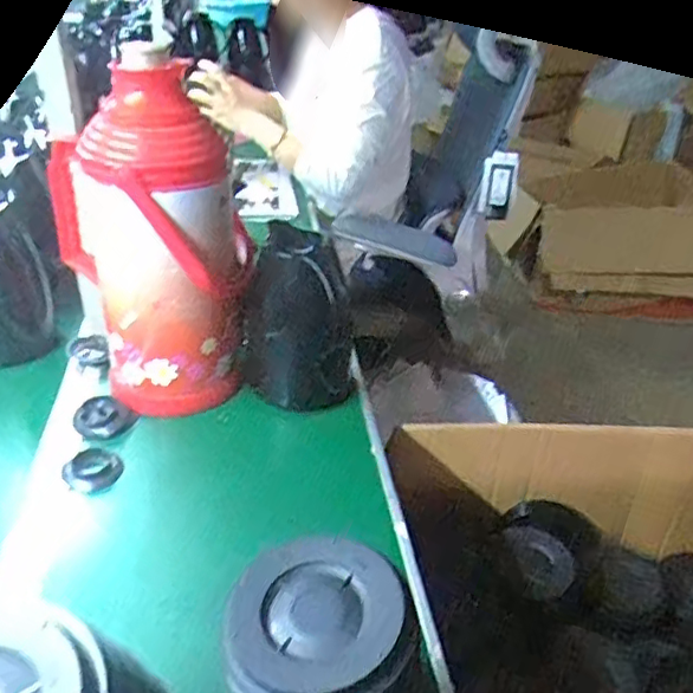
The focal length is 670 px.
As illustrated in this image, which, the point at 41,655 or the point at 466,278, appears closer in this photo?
the point at 41,655

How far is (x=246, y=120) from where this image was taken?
1281mm

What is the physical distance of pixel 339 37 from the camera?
3.633 ft

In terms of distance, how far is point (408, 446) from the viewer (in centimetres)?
89.4

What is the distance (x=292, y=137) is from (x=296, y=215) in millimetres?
231

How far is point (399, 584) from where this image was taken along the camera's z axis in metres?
0.425

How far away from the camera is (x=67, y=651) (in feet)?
1.112

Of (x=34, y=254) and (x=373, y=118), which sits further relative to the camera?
(x=373, y=118)

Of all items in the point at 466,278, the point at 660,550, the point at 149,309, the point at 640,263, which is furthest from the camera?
the point at 640,263

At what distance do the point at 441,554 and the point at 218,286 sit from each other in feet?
1.615

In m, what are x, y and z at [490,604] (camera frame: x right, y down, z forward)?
(0.193, 0.347, 0.906)

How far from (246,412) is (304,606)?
1.259 feet

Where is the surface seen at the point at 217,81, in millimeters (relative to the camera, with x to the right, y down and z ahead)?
(-242, -496, 1262)

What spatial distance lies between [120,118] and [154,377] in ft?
0.917

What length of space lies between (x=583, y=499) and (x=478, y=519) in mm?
148

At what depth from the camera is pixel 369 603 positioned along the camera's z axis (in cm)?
42.3

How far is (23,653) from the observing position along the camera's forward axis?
1.119 ft

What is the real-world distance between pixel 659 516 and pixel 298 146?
0.964 metres

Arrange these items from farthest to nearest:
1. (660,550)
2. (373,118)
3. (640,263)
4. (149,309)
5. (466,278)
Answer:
(640,263), (466,278), (373,118), (660,550), (149,309)

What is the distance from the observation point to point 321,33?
1.161 meters

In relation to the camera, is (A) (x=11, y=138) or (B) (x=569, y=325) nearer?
(A) (x=11, y=138)

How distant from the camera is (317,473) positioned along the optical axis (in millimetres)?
765

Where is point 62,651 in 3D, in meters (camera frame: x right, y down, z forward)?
(-0.143, 0.153, 0.339)
